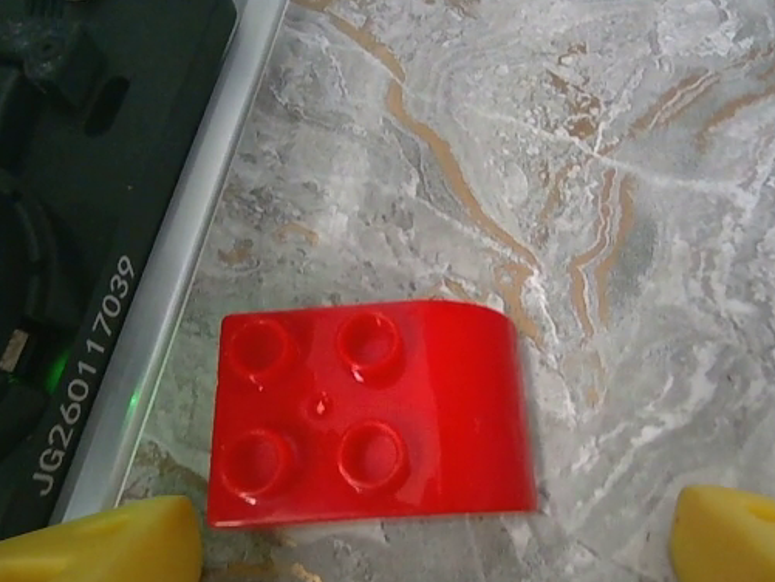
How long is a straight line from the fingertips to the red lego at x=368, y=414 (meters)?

0.021 meters in a straight line.

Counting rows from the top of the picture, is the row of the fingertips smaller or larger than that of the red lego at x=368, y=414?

The row number is larger for the fingertips.

